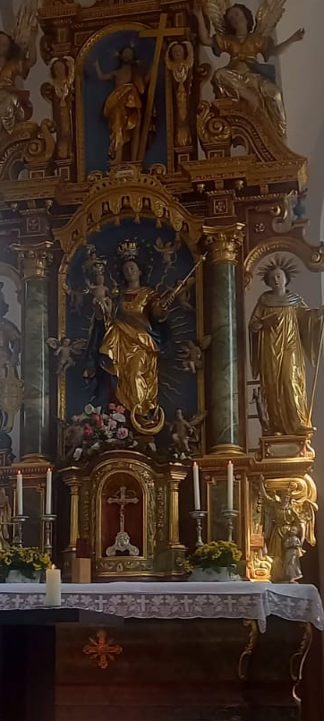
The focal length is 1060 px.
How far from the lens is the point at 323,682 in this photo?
12.8 metres

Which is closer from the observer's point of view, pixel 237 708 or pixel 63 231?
pixel 237 708

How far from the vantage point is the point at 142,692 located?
8579 millimetres

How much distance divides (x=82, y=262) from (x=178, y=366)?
160 centimetres

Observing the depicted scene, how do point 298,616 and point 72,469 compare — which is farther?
point 72,469

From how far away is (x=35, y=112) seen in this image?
49.4ft

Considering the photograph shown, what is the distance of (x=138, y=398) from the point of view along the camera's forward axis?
10655mm

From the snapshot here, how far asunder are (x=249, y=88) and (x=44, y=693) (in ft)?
24.9

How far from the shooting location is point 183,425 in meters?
10.5

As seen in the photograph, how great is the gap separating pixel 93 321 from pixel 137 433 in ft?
4.31

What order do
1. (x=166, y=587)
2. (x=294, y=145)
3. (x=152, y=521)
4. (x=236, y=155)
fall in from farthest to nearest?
(x=294, y=145), (x=236, y=155), (x=152, y=521), (x=166, y=587)

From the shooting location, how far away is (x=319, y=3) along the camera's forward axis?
547 inches

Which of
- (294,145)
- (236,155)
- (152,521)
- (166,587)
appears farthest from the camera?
(294,145)

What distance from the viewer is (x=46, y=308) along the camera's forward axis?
11382 millimetres

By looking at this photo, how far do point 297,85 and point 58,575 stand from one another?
404 inches

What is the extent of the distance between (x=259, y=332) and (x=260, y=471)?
4.65 ft

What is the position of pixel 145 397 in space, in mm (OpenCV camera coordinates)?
(-166, 371, 10683)

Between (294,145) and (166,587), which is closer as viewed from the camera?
(166,587)

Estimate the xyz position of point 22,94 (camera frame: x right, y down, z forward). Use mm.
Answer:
(-1515, -2860, 11838)

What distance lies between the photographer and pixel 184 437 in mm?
10494

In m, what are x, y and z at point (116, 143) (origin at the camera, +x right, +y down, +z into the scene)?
(-0.49, -2.31, 11.73)

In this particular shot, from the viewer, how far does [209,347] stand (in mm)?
10901

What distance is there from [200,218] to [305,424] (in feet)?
8.15
